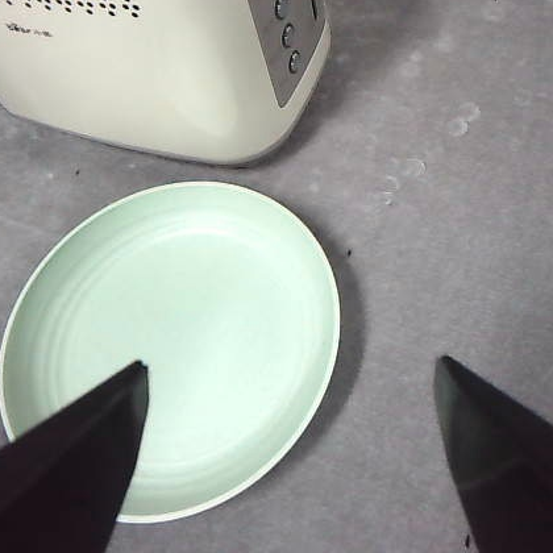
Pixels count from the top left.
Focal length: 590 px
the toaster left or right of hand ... left
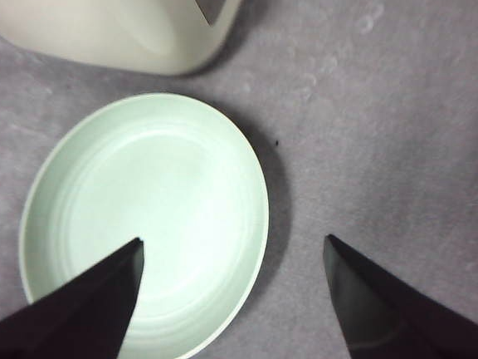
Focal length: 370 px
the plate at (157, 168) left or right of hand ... left
